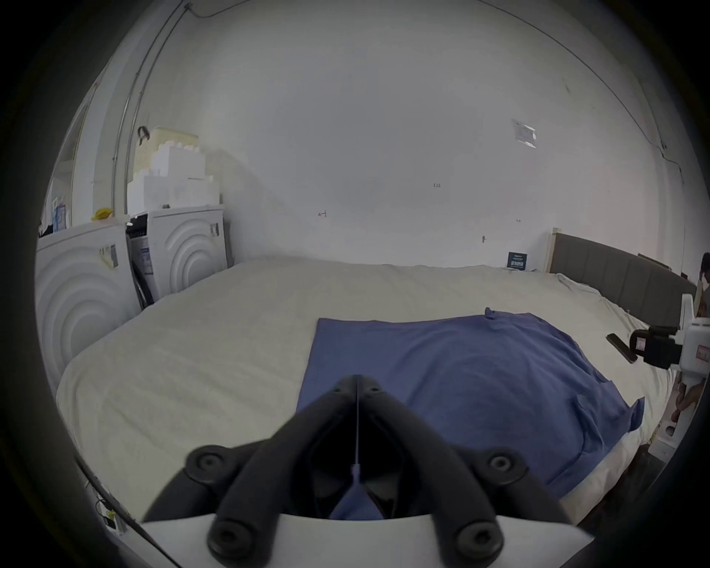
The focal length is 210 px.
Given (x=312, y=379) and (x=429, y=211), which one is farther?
(x=429, y=211)

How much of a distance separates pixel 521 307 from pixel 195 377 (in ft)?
3.06

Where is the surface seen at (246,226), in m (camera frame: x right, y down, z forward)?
(-0.693, -0.368, 1.190)

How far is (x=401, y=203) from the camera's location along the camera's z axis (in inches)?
43.62

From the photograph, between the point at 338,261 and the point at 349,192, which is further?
the point at 338,261

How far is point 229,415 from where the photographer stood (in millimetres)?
233

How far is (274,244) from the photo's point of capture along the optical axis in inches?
48.01

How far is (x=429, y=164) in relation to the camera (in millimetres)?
1022

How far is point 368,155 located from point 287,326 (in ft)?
3.32

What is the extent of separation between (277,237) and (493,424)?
1294 millimetres

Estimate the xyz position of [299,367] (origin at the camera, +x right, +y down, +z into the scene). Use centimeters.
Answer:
(-10.1, 15.0, 35.3)

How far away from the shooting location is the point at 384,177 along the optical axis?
3.498 ft

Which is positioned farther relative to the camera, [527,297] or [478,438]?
[527,297]

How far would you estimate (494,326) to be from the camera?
46.2cm

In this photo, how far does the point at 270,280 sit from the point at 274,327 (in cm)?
35.2

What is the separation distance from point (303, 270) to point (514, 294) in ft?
3.04

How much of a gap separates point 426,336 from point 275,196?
1.13 meters

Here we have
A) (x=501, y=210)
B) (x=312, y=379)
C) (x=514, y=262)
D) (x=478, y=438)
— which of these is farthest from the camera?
(x=514, y=262)

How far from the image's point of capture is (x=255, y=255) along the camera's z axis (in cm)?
124.6

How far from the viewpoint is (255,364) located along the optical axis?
34.7cm

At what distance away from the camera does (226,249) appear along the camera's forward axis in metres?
1.22

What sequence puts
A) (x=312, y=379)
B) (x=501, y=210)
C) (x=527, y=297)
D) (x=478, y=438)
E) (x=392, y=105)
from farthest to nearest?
(x=501, y=210) > (x=392, y=105) > (x=527, y=297) > (x=312, y=379) > (x=478, y=438)

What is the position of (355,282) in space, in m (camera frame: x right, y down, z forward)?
(0.000, -0.009, 0.800)
